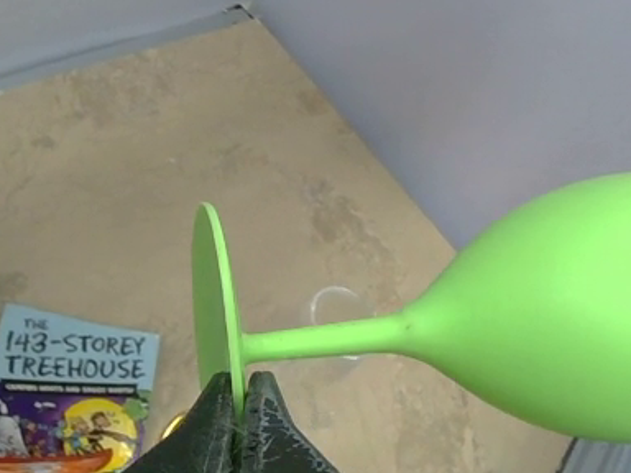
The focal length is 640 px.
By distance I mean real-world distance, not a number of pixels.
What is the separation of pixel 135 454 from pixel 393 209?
48.9 cm

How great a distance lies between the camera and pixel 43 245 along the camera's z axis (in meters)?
0.57

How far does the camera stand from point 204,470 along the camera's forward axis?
0.09 meters

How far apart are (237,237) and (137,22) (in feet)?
0.97

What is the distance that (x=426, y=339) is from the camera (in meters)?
0.17

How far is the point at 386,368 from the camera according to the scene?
2.332 feet

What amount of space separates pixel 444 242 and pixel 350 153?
0.574ft

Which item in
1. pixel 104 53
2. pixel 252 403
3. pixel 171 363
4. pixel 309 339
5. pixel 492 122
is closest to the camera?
pixel 252 403

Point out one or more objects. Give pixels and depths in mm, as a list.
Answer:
- disc (240, 391): 127 mm

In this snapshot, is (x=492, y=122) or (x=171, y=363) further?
(x=492, y=122)

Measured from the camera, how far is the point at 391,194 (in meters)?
0.87

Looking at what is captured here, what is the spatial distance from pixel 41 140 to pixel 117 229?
11.7 centimetres

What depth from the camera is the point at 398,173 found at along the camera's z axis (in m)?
0.92

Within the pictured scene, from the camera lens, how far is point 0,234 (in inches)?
21.69

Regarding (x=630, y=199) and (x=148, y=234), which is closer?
(x=630, y=199)

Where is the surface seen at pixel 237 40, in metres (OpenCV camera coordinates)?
(-0.106, -0.262, 0.869)

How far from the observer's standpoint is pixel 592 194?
0.18 m

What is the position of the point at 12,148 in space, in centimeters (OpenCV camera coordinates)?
(-29.1, -8.5, 60.2)
